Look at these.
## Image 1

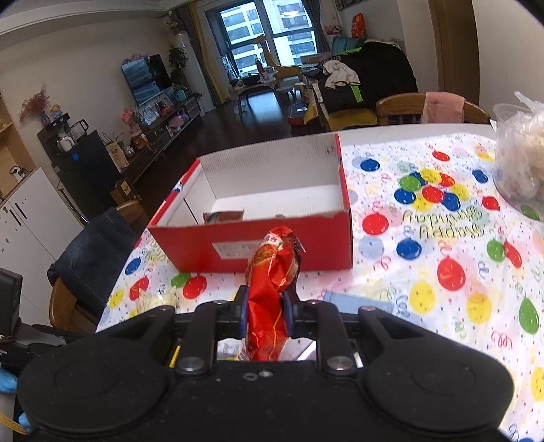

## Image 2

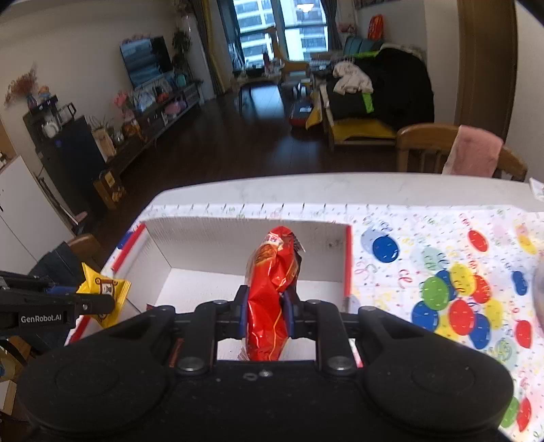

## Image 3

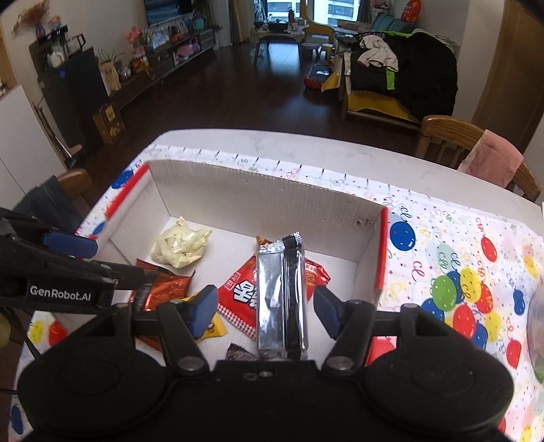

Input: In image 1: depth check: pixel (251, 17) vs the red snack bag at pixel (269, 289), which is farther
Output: Pixel (251, 17).
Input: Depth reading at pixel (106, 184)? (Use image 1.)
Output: The depth is 2.05m.
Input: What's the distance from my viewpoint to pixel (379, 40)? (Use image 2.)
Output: I'd estimate 2.01m.
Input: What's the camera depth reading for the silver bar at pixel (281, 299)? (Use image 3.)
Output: I'd estimate 0.24m.
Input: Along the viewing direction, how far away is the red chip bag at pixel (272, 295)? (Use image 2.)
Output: 0.12m from the camera.
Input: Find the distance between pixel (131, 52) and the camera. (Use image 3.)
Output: Estimated at 2.08m.
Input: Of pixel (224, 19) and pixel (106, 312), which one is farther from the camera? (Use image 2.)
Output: I'd go with pixel (224, 19).
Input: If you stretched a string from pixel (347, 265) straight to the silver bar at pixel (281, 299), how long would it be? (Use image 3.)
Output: It's about 0.11m.
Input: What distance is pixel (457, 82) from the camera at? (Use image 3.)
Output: It's about 1.18m away.
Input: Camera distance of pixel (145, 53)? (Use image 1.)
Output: It's roughly 2.93m from the lens.
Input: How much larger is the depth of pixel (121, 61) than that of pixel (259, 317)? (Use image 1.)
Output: Depth difference is 2.35m.
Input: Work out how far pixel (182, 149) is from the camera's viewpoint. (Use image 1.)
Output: Somewhere near 3.17m.
